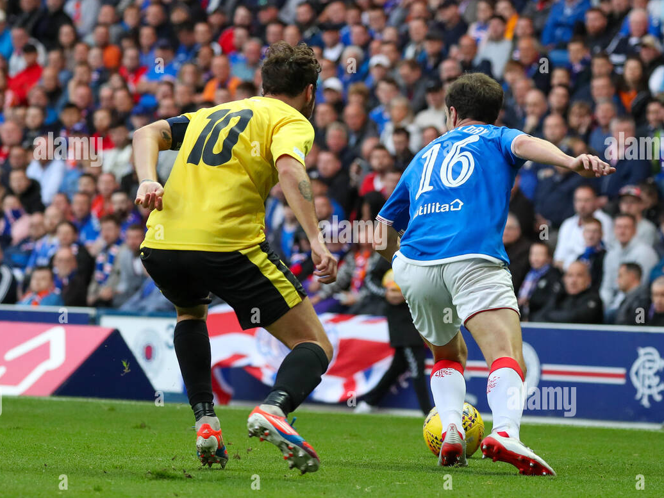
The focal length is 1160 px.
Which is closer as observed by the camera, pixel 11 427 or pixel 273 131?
pixel 273 131

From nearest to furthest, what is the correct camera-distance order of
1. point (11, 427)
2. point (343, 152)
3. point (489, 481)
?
point (489, 481)
point (11, 427)
point (343, 152)

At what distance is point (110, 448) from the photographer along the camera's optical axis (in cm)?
741

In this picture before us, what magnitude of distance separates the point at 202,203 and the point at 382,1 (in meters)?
11.7

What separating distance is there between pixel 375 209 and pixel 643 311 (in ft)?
10.5

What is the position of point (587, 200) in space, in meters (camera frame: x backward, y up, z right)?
(-12.40, 0.52, 2.74)

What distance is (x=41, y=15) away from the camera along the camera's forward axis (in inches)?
826

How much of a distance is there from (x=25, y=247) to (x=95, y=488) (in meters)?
11.9

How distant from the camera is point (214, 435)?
6137 millimetres

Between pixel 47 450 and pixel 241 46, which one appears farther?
pixel 241 46

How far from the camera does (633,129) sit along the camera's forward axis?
12842 mm

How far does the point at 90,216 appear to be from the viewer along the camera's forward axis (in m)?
16.7

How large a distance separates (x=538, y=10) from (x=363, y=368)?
585 centimetres

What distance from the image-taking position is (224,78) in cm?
1744

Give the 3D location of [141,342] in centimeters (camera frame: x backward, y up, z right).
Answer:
(-1324, -107, -218)

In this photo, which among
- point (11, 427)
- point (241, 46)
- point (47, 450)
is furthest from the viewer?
point (241, 46)

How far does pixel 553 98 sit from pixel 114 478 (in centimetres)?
902

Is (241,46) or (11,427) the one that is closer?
(11,427)

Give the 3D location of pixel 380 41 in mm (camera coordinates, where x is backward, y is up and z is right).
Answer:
(-16433, 2934, 686)

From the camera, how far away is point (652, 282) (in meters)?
11.7

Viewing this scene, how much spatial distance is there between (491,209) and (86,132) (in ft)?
41.8

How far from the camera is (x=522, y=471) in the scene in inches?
247

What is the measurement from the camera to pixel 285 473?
614cm
